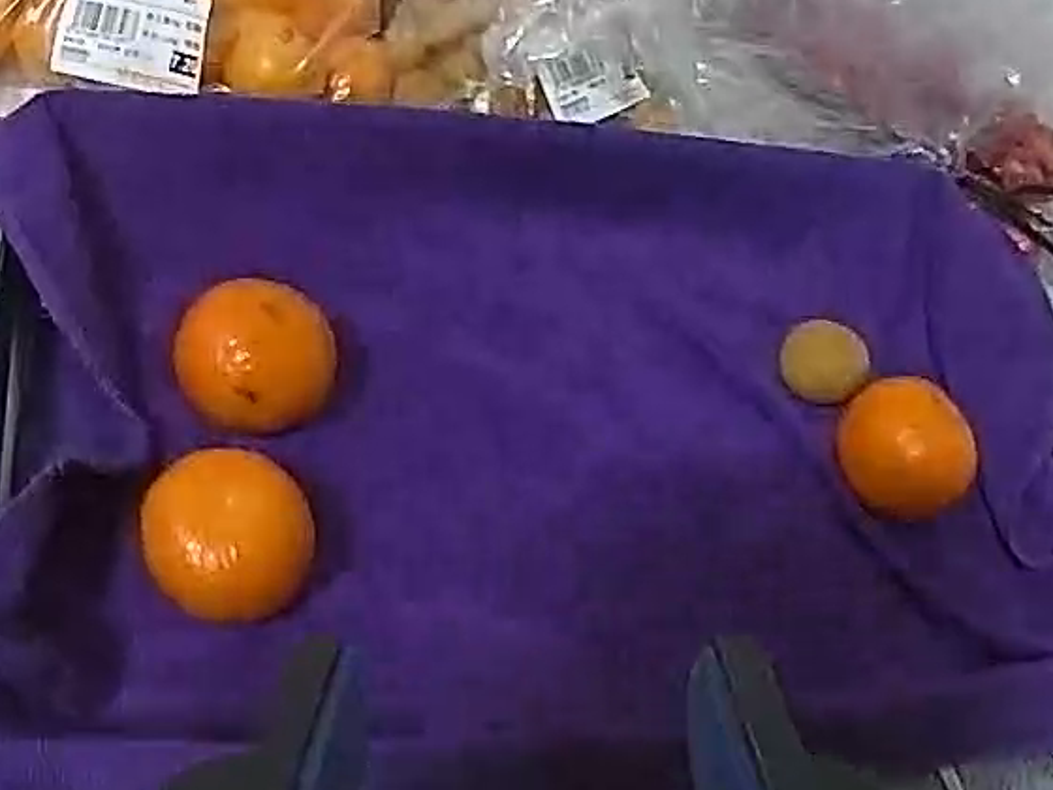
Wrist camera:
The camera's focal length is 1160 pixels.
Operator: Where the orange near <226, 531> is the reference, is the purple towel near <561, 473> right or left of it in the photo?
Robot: Right.
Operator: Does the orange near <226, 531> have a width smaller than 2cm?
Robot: No.
